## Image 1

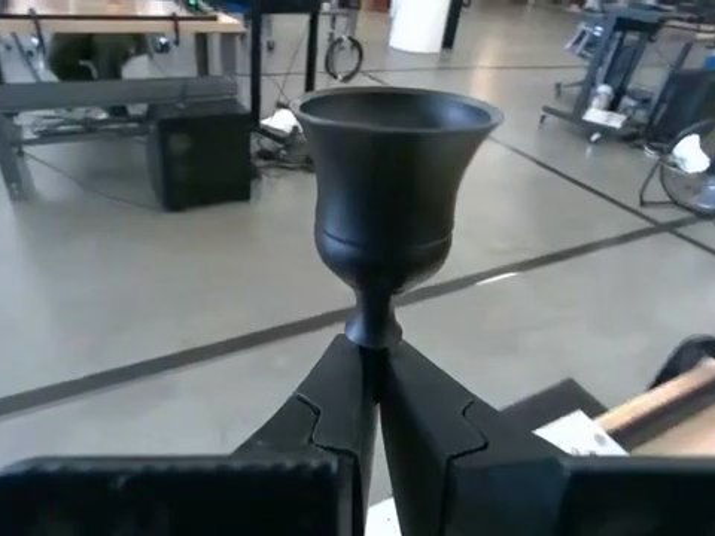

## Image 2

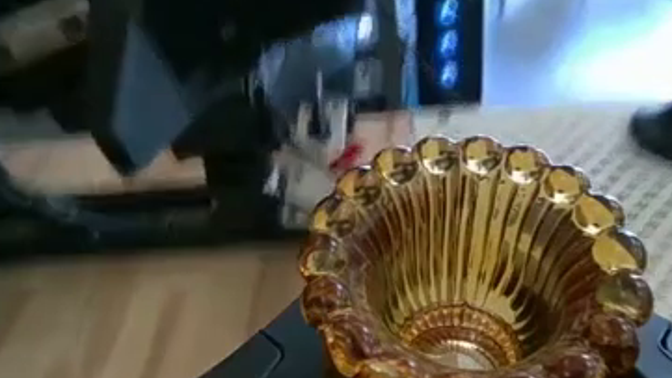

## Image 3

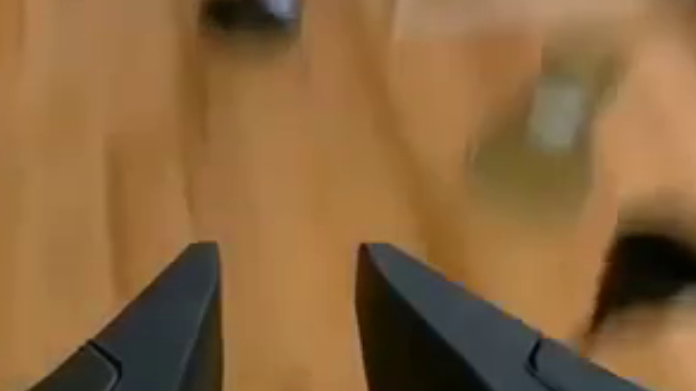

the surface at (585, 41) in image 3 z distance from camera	0.52 metres
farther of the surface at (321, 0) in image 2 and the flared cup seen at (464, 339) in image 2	The surface at (321, 0) in image 2
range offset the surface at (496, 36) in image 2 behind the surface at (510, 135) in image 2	2.24 metres
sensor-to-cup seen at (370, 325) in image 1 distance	0.10 metres
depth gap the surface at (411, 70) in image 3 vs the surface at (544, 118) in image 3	0.09 metres
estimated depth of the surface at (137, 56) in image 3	0.48 metres
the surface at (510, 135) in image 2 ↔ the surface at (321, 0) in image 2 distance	0.22 metres
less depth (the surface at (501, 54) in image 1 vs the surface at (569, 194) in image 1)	The surface at (569, 194) in image 1
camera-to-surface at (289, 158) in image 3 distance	0.45 metres
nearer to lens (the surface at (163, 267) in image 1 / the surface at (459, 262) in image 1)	The surface at (163, 267) in image 1
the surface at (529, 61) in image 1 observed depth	5.74 metres
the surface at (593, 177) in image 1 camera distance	3.36 metres
